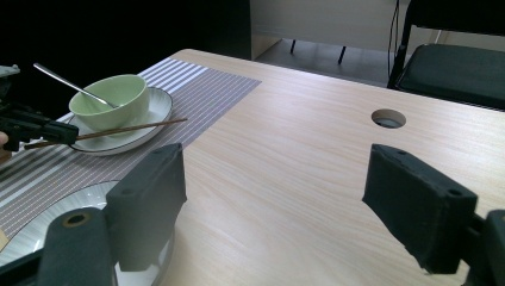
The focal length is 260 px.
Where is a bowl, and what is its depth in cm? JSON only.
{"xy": [122, 88], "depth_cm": 46.1}
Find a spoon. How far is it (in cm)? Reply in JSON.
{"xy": [41, 68], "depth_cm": 42.5}
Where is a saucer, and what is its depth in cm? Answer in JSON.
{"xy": [106, 145], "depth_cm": 42.0}
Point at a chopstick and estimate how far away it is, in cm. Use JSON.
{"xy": [37, 145], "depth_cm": 40.8}
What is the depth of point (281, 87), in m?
0.503
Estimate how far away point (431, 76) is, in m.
0.865
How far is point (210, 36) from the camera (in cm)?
166.9
